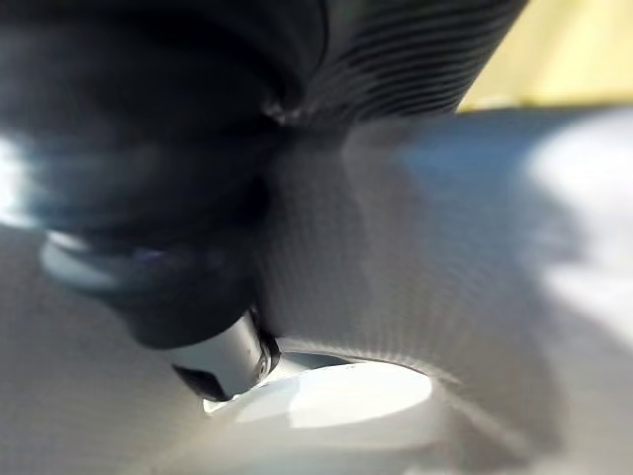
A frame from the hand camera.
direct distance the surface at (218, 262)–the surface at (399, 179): 3 centimetres
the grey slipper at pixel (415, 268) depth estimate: 5 centimetres
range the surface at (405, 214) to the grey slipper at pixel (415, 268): 1 centimetre
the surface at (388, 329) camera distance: 6 centimetres
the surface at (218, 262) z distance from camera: 5 centimetres
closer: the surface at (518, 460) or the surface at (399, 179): the surface at (399, 179)
